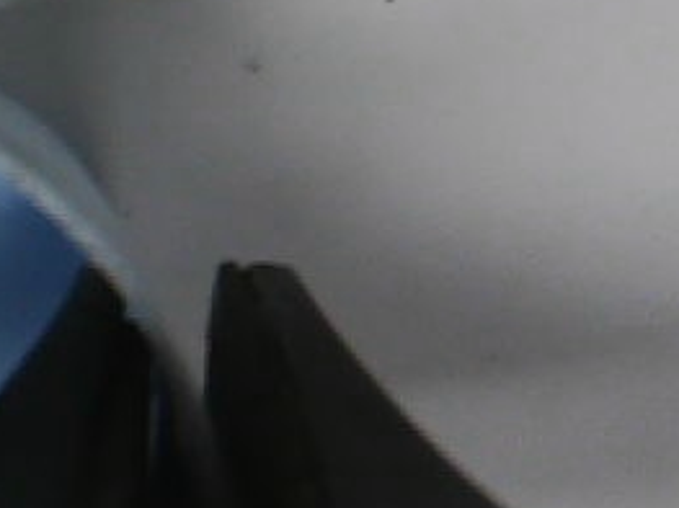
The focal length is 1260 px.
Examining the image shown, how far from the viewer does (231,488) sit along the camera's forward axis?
0.347 feet

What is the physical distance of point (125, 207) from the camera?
6.53 inches

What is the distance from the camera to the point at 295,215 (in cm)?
16.8

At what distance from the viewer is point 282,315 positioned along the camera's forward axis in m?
0.111

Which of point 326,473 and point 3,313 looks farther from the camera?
point 3,313

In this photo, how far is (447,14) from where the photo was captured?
162mm

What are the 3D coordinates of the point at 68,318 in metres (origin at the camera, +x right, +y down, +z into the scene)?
(-0.024, 0.006, 0.113)

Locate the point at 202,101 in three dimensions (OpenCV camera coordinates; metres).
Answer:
(-0.018, -0.020, 0.163)

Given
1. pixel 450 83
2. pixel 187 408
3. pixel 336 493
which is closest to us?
pixel 336 493

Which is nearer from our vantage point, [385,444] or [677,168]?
[385,444]

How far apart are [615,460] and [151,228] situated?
0.069m

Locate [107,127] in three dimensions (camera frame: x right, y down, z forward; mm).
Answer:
(-30, -16, 163)

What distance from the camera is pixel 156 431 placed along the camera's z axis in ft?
0.337

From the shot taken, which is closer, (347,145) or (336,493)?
(336,493)

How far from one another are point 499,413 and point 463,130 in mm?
39

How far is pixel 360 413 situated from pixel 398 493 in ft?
0.038

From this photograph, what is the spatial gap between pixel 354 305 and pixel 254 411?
7.0 cm

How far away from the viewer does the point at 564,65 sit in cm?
16.5

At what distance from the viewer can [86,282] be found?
121 mm

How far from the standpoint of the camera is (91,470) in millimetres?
85

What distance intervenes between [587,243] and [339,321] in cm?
3.4

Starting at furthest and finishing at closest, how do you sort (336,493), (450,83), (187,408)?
(450,83) > (187,408) > (336,493)
